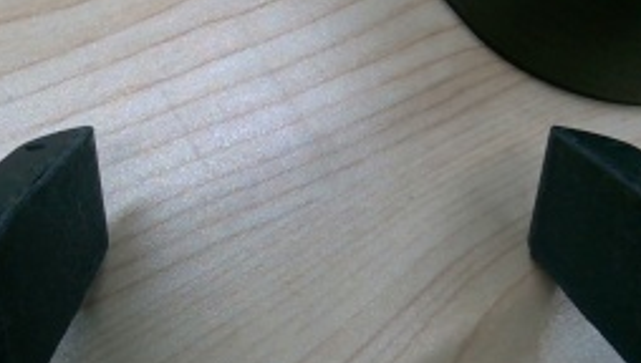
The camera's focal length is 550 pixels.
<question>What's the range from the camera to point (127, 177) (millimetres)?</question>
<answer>It's roughly 104 millimetres from the lens.</answer>
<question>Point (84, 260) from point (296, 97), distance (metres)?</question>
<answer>Roughly 0.054 metres.</answer>
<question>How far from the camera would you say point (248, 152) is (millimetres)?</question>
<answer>Somewhere near 108 millimetres.</answer>
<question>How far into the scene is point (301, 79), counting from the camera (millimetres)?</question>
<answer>116 millimetres.</answer>
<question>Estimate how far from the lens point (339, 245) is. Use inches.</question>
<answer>It's 4.0 inches away.</answer>
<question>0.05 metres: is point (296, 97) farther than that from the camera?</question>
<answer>yep</answer>
